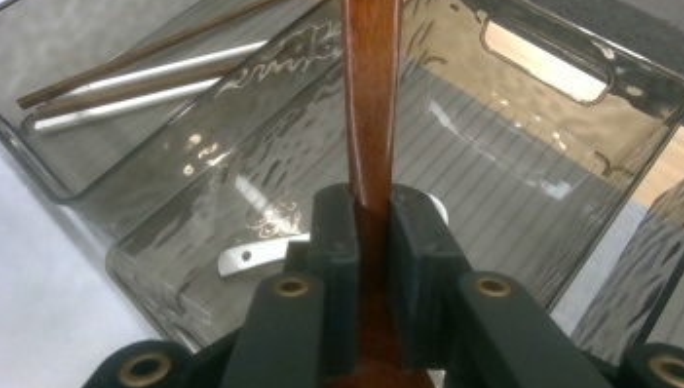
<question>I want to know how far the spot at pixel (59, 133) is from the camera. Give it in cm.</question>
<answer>About 29.6cm</answer>
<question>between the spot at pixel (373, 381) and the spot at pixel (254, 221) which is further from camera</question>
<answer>The spot at pixel (254, 221)</answer>
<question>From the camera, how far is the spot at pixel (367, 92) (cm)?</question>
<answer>About 8.4cm</answer>
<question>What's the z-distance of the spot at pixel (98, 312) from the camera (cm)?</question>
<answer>About 24.3cm</answer>
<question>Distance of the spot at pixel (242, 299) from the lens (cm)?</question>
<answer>About 24.4cm</answer>
